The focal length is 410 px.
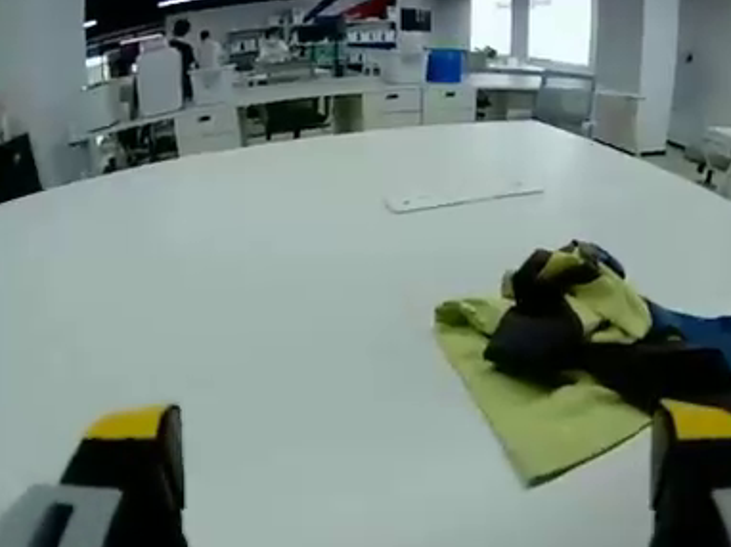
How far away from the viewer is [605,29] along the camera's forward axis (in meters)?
3.209

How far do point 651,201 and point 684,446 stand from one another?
0.747m

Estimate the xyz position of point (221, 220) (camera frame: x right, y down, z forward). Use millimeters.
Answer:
(-249, -86, 657)

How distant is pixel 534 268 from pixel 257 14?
654.5cm

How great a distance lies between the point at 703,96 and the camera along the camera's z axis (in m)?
3.047

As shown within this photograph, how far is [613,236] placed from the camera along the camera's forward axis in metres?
0.518

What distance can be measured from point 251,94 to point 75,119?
1257 millimetres

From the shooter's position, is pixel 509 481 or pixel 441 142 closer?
pixel 509 481

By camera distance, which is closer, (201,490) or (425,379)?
(201,490)

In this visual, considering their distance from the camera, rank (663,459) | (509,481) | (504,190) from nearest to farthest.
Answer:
(663,459), (509,481), (504,190)

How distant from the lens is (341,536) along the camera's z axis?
21.4 centimetres

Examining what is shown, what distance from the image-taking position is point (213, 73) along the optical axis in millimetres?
2128

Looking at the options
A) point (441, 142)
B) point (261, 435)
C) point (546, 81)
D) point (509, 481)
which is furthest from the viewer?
point (546, 81)

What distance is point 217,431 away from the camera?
0.955 ft

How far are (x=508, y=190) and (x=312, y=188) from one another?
36.7cm

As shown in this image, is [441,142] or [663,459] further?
[441,142]

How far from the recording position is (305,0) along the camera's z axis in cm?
520.0

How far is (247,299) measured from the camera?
0.454 meters

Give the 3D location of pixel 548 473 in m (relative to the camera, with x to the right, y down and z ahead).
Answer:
(0.121, 0.141, 0.233)

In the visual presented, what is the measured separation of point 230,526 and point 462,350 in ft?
0.797

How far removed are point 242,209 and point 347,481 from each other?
0.545m

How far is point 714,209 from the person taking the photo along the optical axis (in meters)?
0.578

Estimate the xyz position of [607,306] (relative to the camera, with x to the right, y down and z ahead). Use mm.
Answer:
(213, 33, 312)
